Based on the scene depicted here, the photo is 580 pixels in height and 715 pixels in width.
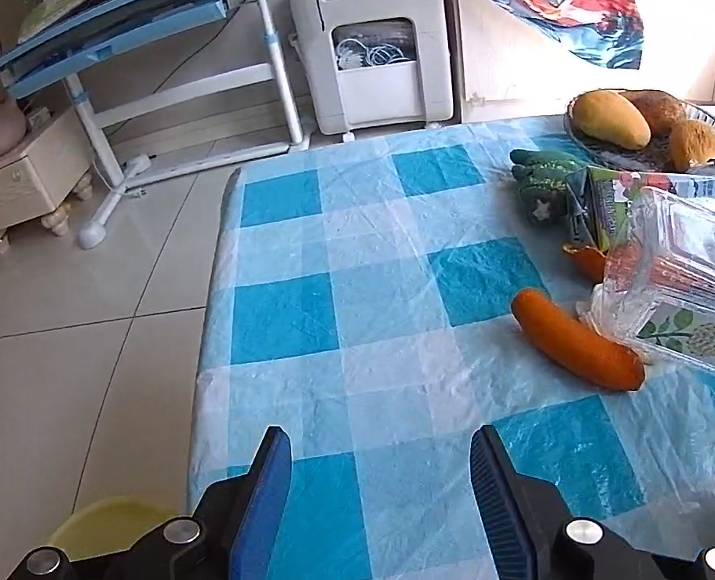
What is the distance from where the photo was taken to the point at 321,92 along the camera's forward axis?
3.764 ft

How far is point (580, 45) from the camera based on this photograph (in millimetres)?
972

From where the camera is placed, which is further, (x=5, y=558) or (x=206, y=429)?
(x=5, y=558)

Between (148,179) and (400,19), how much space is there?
0.848 m

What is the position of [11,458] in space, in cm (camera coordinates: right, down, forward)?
(-66.9, 31.0, 71.2)

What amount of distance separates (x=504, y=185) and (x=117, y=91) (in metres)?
1.433

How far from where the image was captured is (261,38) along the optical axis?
1210 mm

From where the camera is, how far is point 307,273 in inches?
10.80

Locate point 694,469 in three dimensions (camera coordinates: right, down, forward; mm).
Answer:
(138, 72, 154)

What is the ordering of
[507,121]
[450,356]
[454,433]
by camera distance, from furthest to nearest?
[507,121] > [450,356] > [454,433]

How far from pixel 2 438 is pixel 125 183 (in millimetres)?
844

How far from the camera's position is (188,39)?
121.8 cm

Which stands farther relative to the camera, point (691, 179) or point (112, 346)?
point (112, 346)

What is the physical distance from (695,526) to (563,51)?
1195mm

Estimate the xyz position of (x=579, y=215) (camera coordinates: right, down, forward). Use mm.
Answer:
(120, -42, 242)

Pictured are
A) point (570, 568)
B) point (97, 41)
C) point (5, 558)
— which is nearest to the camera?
point (570, 568)

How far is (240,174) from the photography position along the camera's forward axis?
14.35 inches

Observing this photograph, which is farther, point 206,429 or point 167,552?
point 206,429

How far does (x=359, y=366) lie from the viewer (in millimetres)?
223

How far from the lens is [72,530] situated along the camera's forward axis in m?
0.354

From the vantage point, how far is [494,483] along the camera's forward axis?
0.094 m

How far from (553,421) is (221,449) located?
14.4 cm

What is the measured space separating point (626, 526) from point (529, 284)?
133 mm
